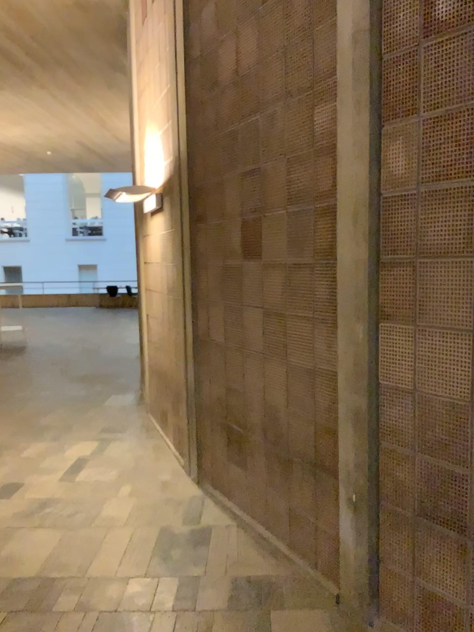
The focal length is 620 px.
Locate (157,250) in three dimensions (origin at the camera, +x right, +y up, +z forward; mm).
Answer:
(-629, 515, 4959)

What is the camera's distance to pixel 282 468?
10.6 ft

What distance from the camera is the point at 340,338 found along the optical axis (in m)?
2.64

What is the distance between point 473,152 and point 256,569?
2.22 meters

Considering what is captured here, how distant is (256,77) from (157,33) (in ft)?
5.37

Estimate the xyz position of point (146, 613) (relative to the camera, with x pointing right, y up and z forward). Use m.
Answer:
(-0.41, -1.33, 2.75)

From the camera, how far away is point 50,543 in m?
3.44

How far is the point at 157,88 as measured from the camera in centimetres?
461

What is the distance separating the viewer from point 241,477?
369 centimetres

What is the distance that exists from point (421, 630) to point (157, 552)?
148 cm

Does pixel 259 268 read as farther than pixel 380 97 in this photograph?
Yes

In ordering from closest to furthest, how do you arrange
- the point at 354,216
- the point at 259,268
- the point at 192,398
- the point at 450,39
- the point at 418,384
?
the point at 450,39, the point at 418,384, the point at 354,216, the point at 259,268, the point at 192,398

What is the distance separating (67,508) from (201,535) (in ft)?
3.12

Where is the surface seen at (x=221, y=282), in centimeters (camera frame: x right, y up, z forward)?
(-9, 20, 380)

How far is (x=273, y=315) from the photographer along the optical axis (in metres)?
3.22

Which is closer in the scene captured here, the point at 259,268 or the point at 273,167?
the point at 273,167

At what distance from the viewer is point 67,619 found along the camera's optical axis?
272cm

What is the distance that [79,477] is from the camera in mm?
4471

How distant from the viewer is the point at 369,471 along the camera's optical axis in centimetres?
258

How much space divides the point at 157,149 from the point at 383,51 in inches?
103

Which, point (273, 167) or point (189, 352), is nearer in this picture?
point (273, 167)

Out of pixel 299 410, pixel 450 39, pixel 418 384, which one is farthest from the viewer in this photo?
pixel 299 410

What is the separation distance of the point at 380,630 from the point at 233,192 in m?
2.35
